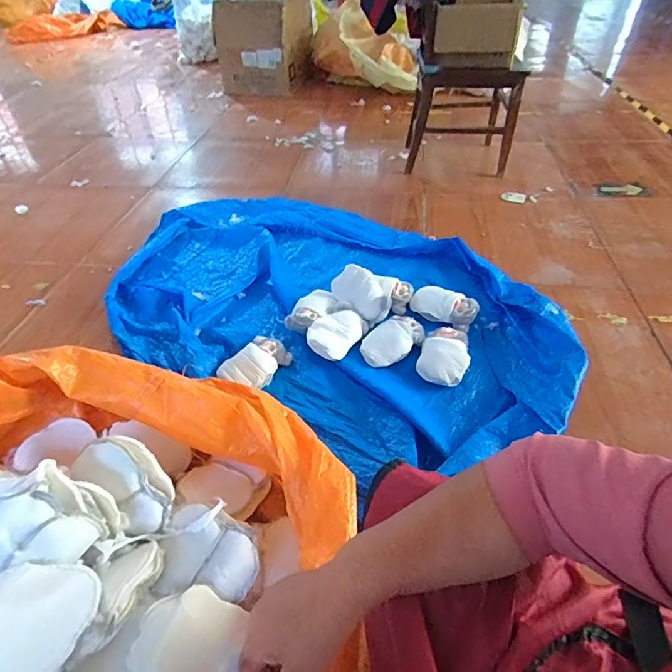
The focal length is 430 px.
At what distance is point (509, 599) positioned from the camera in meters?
0.376

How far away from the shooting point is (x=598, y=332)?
1130mm

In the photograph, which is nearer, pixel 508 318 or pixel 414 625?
pixel 414 625

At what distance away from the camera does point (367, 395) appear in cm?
100.9

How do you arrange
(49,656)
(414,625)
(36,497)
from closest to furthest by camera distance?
(414,625)
(49,656)
(36,497)

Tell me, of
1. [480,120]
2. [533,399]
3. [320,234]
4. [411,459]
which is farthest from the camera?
[480,120]

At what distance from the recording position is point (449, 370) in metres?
1.018

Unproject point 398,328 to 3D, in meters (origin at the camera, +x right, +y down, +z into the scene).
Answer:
(0.162, -0.018, 1.104)

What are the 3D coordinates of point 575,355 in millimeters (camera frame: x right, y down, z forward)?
(548, 46, 976)

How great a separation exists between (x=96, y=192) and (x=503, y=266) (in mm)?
1713

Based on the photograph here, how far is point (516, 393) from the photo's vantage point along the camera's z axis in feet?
3.220

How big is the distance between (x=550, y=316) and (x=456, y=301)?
23.7 centimetres

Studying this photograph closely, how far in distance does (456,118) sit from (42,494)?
2.311 metres

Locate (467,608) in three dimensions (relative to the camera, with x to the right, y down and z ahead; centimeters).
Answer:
(11.9, 24.7, 38.6)

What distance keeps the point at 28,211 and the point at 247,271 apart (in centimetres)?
110.5

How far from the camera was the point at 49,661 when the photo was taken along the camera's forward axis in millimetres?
480

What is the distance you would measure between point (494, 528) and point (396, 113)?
274.3 cm

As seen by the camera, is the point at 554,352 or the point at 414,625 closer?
the point at 414,625

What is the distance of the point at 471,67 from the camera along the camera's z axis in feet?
5.124

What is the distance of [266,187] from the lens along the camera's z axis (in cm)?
217.4

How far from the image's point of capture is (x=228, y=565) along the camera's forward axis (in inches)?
25.46

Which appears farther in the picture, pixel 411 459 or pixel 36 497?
pixel 411 459

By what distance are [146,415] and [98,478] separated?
118mm
